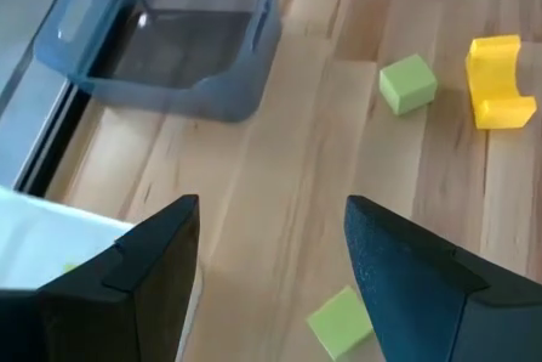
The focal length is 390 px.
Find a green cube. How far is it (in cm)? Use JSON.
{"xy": [408, 80], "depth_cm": 28.8}
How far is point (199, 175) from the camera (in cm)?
33.8
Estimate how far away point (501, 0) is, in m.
0.327
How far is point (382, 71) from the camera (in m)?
0.298
